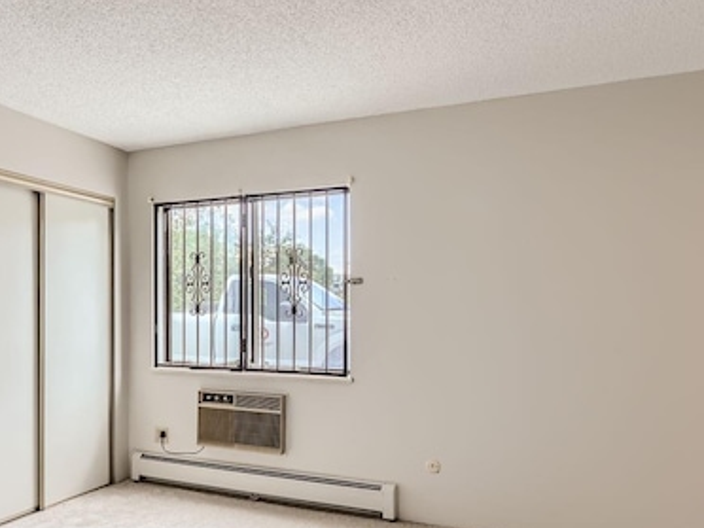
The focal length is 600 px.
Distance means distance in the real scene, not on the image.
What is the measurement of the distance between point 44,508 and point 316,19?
3349 millimetres

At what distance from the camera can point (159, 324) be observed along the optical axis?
4455mm

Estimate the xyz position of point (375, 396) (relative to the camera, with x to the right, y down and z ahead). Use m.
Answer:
(0.14, 0.84, 3.78)

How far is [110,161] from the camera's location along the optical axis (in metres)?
4.41

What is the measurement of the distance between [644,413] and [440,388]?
1.07 meters

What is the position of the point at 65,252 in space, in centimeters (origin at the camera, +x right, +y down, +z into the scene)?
(-197, -8, 397)

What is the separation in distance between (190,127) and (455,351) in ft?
7.41

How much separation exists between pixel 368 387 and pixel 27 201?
2479mm

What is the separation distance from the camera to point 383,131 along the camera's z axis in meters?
3.88

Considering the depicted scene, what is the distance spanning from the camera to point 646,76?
3365 millimetres

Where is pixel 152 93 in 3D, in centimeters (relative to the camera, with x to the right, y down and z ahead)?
(-113, -95, 336)

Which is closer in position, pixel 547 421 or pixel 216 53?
pixel 216 53

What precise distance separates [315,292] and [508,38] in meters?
1.90

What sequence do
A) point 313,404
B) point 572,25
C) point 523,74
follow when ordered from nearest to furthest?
point 572,25 < point 523,74 < point 313,404

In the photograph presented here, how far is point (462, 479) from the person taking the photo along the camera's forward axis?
3548 millimetres

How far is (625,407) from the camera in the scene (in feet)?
10.8

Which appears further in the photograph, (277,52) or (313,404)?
(313,404)

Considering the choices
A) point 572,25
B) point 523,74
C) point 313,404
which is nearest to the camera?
point 572,25

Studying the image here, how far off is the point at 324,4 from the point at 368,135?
1457mm

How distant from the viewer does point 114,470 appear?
4.28 metres

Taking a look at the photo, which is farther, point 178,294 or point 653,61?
point 178,294

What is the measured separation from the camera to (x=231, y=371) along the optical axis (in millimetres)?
4143

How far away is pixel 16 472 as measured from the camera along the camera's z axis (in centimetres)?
349
